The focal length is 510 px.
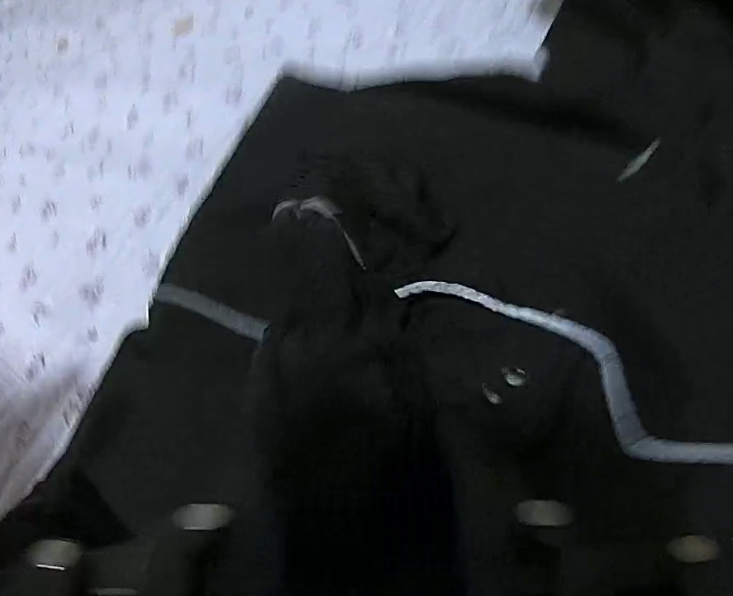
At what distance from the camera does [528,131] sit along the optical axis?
9.56 inches

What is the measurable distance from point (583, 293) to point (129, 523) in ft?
0.656

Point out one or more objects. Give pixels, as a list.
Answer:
- sleeve (342, 318)

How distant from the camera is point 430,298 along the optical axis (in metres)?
0.210

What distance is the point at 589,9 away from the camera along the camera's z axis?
28.3cm

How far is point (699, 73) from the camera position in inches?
9.49

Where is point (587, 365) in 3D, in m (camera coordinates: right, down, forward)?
(0.085, 0.026, 0.182)

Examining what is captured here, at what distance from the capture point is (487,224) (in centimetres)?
22.5

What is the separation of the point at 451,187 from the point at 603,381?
0.115 meters

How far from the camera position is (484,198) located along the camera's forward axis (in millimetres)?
232

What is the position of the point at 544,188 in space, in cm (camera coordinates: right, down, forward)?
(8.4, -5.2, 22.8)

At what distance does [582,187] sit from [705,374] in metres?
0.105

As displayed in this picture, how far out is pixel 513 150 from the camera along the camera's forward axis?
0.240 metres

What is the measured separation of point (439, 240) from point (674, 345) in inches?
4.35

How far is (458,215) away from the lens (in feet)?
0.751
